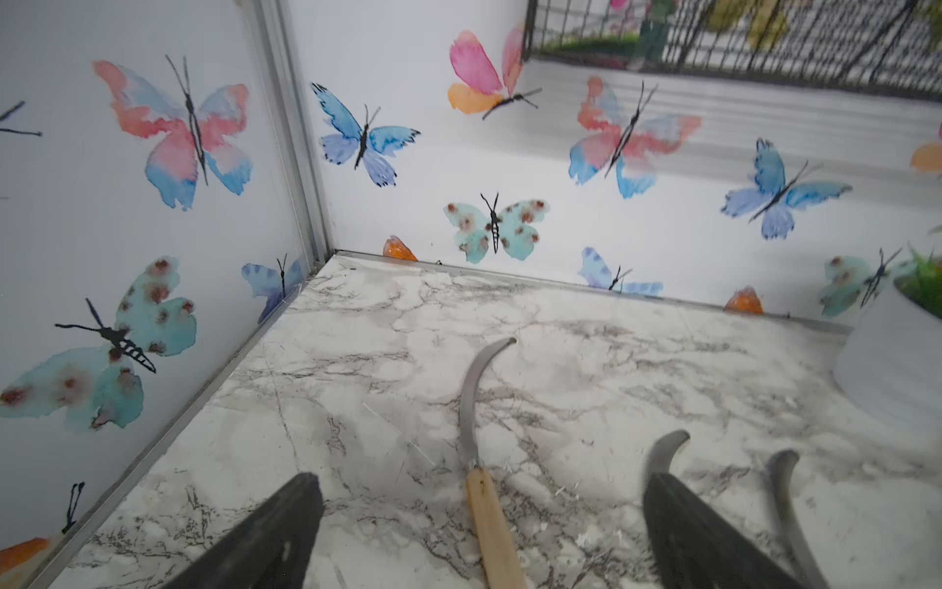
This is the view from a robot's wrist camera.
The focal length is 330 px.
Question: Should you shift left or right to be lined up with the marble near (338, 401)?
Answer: left

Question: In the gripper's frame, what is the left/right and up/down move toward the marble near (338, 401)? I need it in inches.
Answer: 5.1 to the left / 5.2 down

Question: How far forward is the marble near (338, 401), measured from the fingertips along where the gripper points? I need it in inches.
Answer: 6.9

